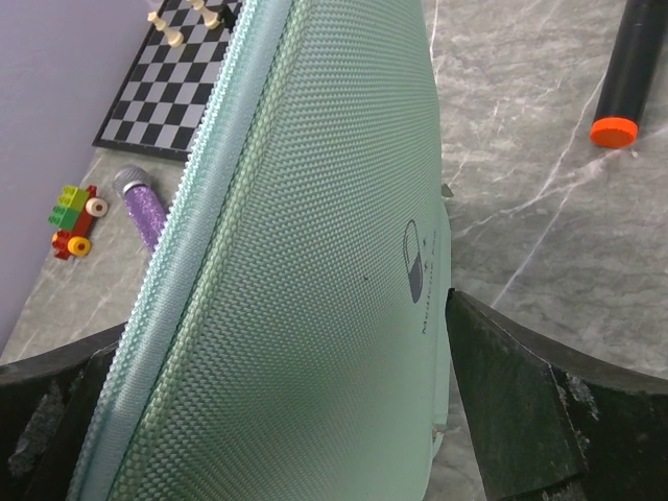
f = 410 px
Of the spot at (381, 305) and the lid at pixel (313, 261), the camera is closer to the lid at pixel (313, 261).
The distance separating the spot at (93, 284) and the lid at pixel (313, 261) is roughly twenty-four inches.
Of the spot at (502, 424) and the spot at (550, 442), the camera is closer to the spot at (550, 442).
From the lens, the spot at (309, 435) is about four inches away.
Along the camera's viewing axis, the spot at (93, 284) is twenty-three inches out.
